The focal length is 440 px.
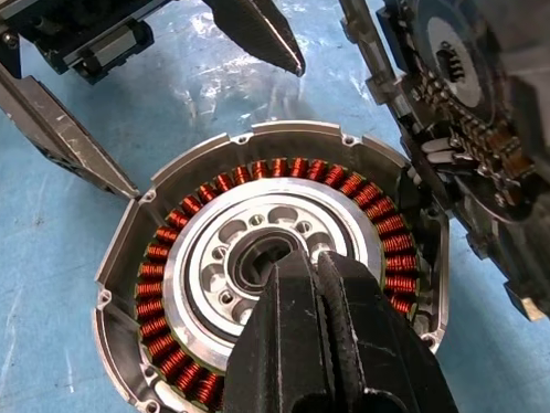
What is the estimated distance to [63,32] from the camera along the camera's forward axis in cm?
16.9

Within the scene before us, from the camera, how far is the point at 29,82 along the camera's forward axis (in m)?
0.14

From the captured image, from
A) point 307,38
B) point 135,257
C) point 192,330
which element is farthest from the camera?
point 307,38

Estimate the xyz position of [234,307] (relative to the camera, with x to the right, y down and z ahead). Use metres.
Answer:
(-0.010, 0.027, 0.113)

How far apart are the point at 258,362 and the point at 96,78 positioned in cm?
17.0

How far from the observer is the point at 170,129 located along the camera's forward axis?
19.8 centimetres

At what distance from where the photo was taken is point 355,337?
0.208 feet

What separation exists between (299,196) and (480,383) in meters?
0.07

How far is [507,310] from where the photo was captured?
0.13 m

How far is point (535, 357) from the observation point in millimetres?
119

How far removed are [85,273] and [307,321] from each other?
12.0cm

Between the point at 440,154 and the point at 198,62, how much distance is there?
0.530 feet

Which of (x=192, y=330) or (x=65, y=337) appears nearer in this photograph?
(x=192, y=330)

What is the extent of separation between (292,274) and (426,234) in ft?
0.18

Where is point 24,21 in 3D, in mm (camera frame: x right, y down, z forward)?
(-85, -63, 149)

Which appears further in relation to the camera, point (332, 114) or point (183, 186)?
point (332, 114)

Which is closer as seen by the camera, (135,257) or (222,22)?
(135,257)

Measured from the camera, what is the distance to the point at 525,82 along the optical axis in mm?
57

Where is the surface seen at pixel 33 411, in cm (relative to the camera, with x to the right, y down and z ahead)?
(-7.7, 6.5, 13.4)

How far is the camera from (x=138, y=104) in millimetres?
213

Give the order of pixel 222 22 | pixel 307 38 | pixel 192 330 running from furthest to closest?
pixel 307 38 → pixel 222 22 → pixel 192 330

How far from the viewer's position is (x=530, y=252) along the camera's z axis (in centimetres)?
7.4

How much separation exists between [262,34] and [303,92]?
1.49 inches
